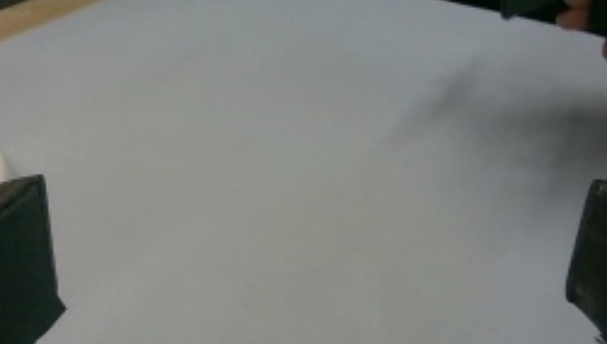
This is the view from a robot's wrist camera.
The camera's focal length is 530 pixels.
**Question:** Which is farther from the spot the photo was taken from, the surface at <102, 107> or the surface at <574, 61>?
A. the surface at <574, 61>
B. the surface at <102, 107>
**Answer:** A. the surface at <574, 61>

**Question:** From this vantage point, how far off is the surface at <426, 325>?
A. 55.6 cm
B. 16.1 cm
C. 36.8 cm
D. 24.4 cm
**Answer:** D. 24.4 cm

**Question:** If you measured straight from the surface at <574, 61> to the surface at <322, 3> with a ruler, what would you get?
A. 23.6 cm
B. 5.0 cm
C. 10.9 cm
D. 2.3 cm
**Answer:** A. 23.6 cm

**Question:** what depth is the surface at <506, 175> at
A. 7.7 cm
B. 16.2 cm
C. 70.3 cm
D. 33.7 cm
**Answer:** D. 33.7 cm

